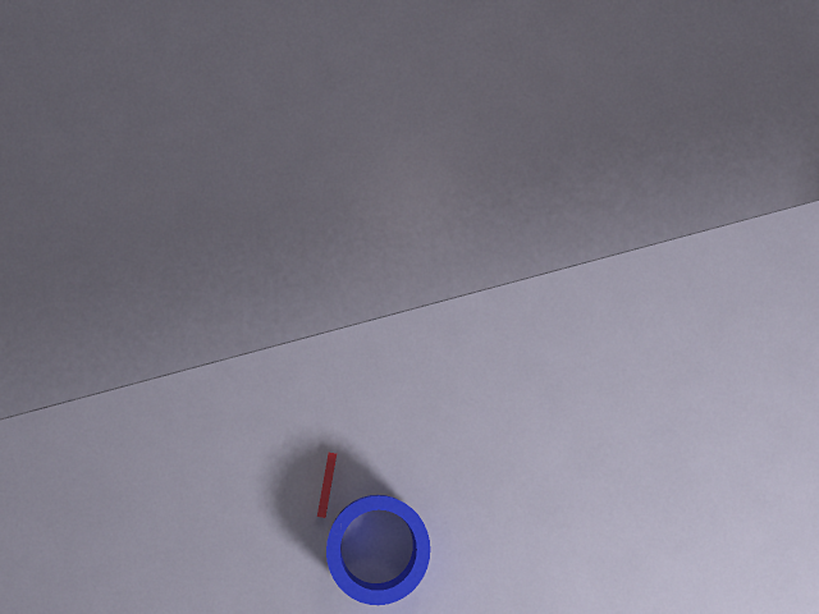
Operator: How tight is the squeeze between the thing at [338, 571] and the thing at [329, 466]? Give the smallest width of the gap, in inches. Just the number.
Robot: 0.4
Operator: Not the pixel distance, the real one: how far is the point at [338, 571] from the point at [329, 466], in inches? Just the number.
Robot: 4.3
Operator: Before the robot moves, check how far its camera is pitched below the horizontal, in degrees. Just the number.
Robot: 76
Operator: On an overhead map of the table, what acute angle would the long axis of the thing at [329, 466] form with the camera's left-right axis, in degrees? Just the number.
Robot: 81
